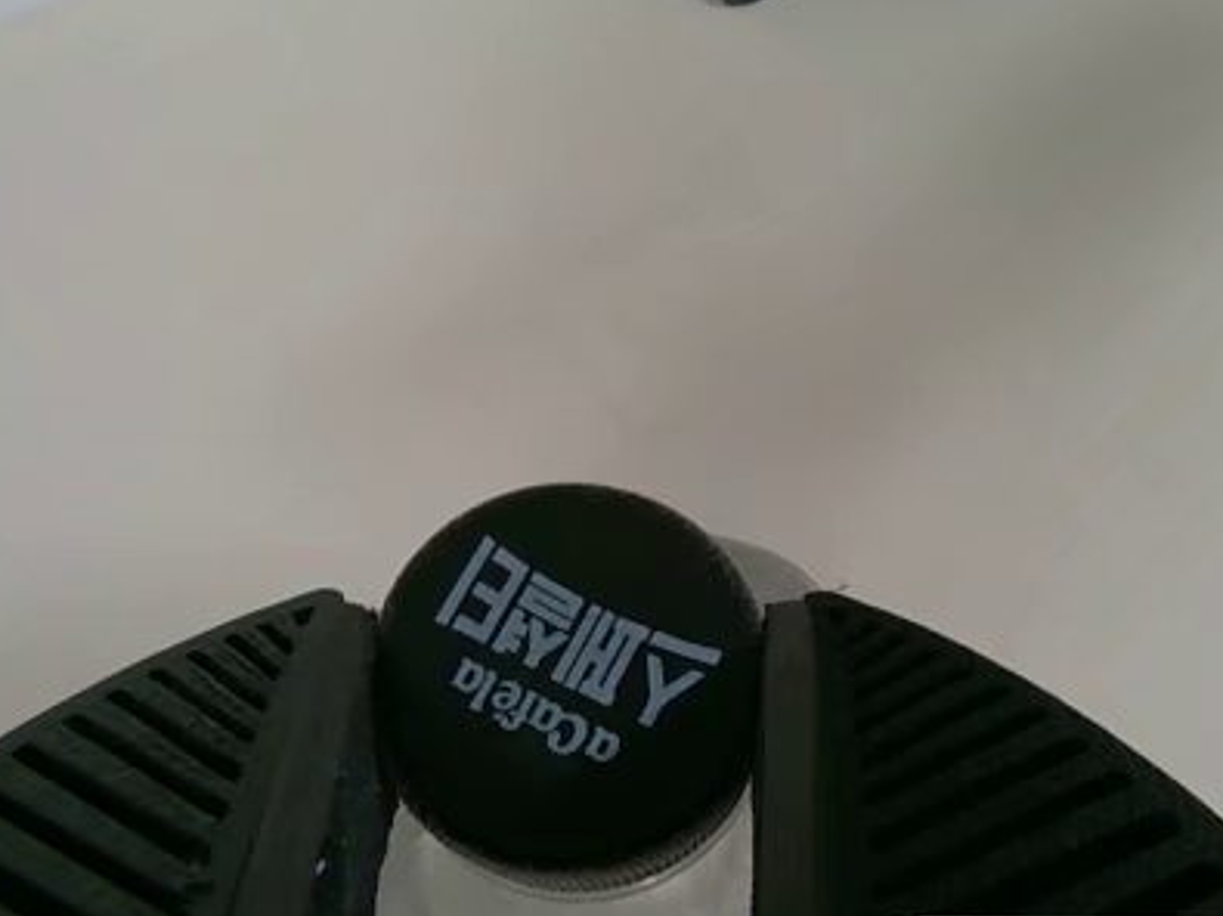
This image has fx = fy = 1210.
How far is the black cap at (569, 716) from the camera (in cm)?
11.8
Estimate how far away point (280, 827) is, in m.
0.090
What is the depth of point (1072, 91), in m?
0.414
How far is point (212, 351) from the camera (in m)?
0.357
